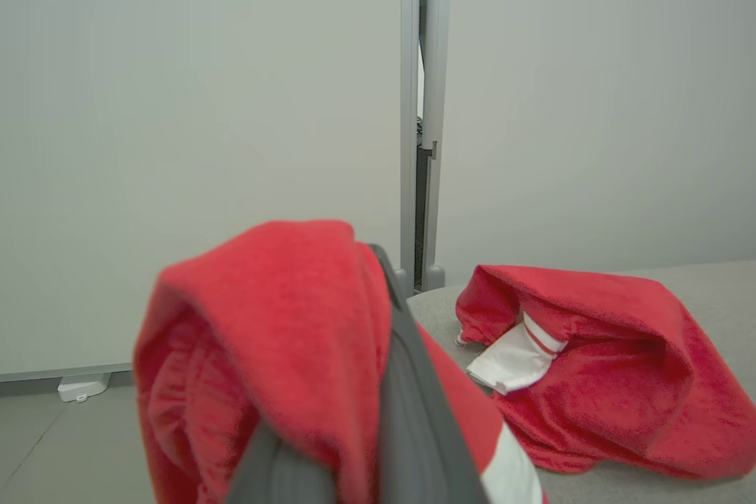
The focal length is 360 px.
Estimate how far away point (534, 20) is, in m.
0.58
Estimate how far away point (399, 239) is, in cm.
72.6
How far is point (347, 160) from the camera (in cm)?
65.0
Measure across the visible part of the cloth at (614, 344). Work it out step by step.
Physical span ≈ 12.1 cm
Edges: (609, 459), (618, 275)
Span in pixels = sqrt((618 - 609)^2 + (459 - 275)^2) = 184 px
